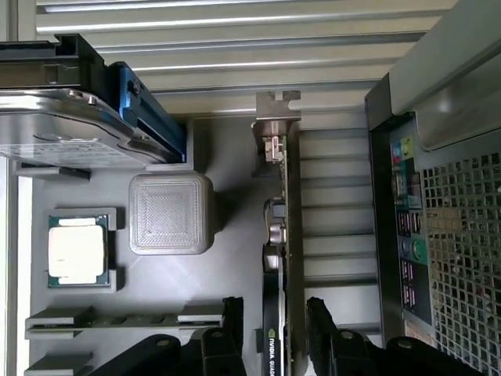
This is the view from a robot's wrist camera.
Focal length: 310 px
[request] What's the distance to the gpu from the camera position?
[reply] 6.7 inches
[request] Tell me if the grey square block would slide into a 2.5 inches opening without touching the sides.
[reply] Yes
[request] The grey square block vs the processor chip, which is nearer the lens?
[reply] The grey square block
